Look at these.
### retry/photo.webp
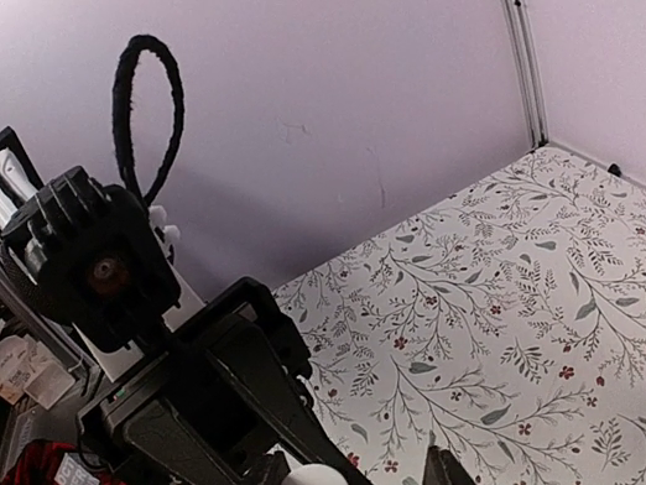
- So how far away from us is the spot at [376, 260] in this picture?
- 659 mm.
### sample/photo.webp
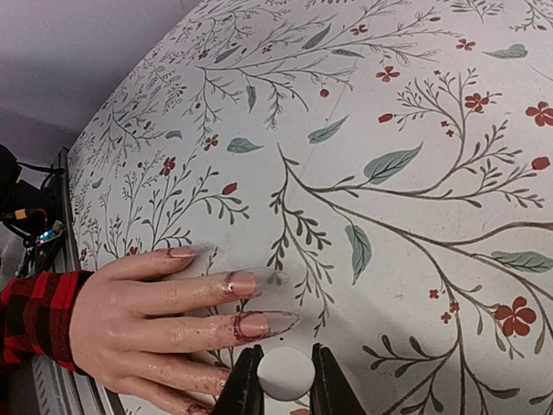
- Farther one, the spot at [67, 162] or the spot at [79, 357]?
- The spot at [67, 162].
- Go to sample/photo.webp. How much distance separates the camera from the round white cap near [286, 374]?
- 79 mm.
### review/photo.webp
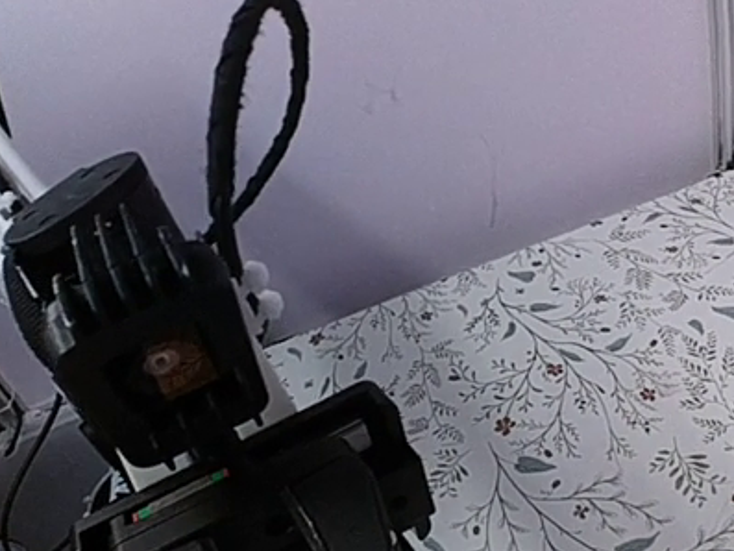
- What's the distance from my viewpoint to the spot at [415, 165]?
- 708 mm.
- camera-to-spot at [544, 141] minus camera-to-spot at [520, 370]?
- 167 mm.
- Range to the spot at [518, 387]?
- 544 mm.
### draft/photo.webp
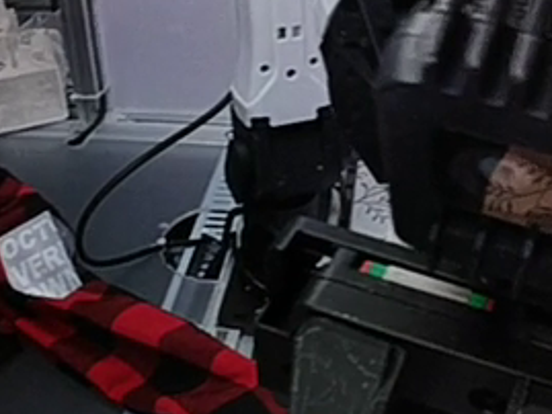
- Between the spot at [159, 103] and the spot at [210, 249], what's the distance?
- 251 mm.
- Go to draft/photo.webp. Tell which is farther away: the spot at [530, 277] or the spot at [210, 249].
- The spot at [210, 249].
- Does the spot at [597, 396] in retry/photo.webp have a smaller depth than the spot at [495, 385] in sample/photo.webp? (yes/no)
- No.
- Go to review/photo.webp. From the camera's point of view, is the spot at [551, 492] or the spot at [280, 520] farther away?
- The spot at [551, 492].
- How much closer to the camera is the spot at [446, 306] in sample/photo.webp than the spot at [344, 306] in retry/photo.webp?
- 503 mm.
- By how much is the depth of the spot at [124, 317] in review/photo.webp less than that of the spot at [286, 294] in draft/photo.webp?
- 62 mm.
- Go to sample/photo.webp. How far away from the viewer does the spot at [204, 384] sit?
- 122 mm.
